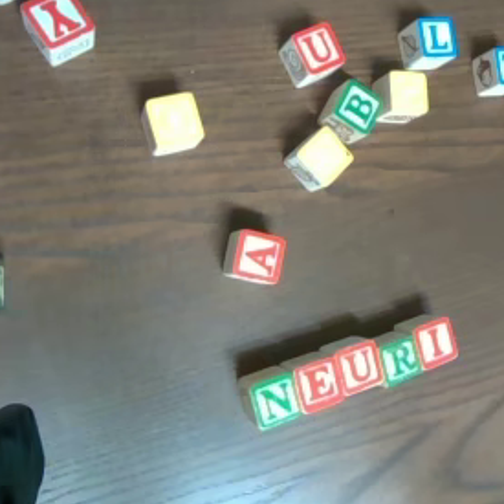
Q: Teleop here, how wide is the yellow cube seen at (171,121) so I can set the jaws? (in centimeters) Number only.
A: 3.2
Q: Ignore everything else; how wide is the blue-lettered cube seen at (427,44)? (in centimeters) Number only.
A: 4.2
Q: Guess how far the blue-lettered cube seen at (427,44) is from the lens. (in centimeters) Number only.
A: 43.5
